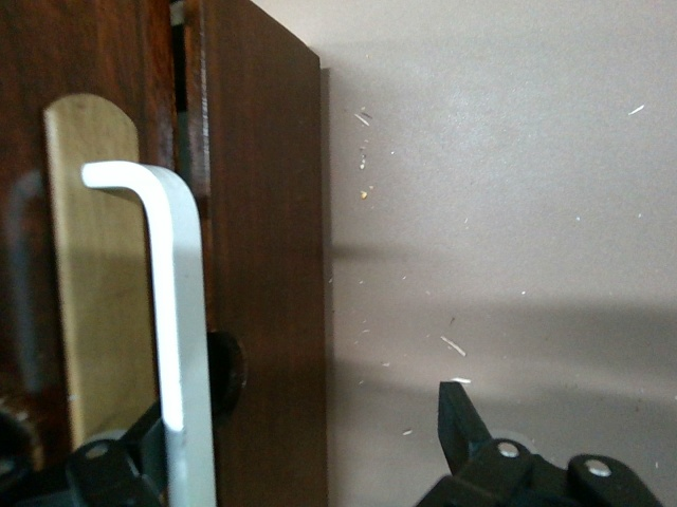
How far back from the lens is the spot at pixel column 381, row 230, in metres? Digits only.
0.250
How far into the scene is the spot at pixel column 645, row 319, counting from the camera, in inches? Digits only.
7.8
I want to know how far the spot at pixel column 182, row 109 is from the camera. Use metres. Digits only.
0.159
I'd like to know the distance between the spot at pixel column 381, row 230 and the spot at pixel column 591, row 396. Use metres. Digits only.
0.144
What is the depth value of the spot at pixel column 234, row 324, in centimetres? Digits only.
17.5
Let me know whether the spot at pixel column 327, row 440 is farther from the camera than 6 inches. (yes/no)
yes
